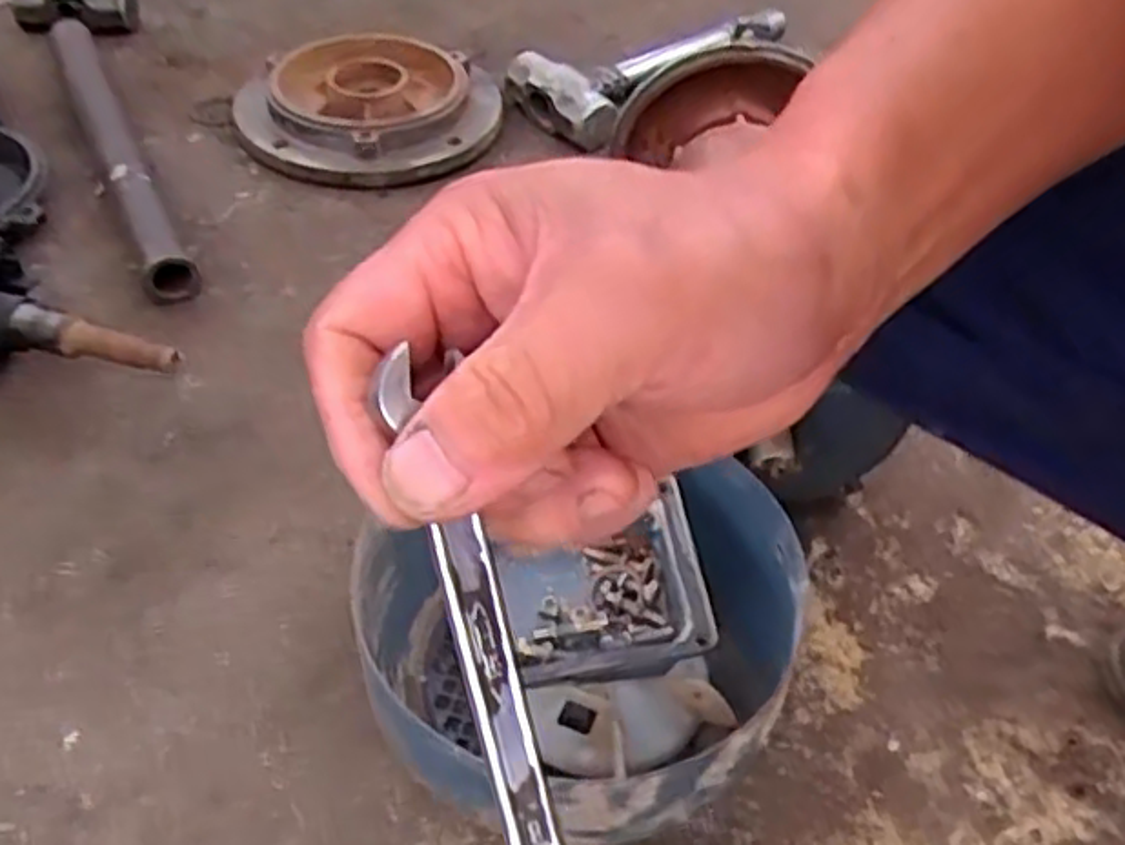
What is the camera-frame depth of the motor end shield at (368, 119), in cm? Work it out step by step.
Opposite edges: (232, 109), (503, 109)
Real size across the view ≈ 24.9 cm
Apparent size = 503 - 232 = 271 px
Focal length ≈ 1020 px
Distance from the camera = focal length × real size / apparent size = 1020 × 24.9 / 271 = 93.7 cm
